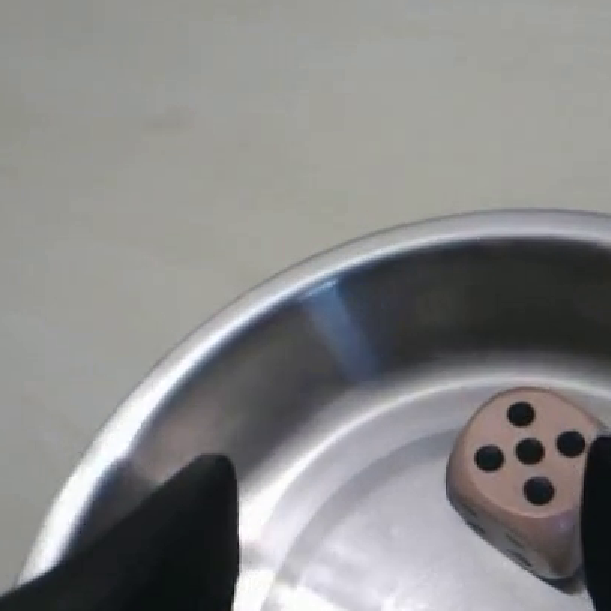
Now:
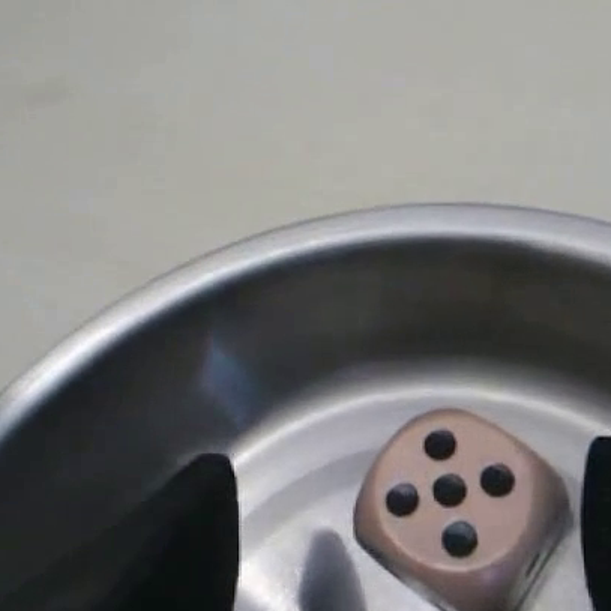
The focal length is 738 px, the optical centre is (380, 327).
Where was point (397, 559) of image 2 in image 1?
[484, 506]
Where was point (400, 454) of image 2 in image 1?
[487, 421]
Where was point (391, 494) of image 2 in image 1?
[479, 453]
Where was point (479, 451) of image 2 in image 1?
[555, 420]
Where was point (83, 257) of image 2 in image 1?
[208, 256]
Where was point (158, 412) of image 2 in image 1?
[281, 383]
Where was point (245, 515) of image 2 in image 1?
[351, 475]
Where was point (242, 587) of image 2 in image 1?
[346, 534]
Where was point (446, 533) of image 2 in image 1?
[527, 485]
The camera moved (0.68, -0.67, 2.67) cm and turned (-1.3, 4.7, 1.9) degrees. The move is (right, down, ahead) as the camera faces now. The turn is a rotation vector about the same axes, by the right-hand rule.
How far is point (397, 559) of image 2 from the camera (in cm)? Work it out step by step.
Match in image 1: (484, 506)
Lens distortion: small
Without the rotation = (484, 506) rotated by (1.3, -4.7, -1.9) degrees = (428, 484)
Shift in y = 484 - 559 = -75 px
Pixels from centre = 484 - 327 = 157 px
Depth = (focal length · move down - pixels from centre · move ahead) / shift = (738 · (-0.67) - 157 · 2.67) / (-75) = (-494.46 - 419.19) / (-75) = -913.65 / (-75) = 12.2 cm
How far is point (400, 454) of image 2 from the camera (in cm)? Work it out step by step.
Match in image 1: (487, 421)
Lens distortion: small
Without the rotation = (487, 421) rotated by (1.3, -4.7, -1.9) degrees = (428, 401)
Shift in y = 401 - 454 = -53 px
Pixels from centre = 401 - 327 = 74 px
Depth = (focal length · move down - pixels from centre · move ahead) / shift = (738 · (-0.67) - 74 · 2.67) / (-53) = (-494.46 - 197.58) / (-53) = -692.04 / (-53) = 13.1 cm
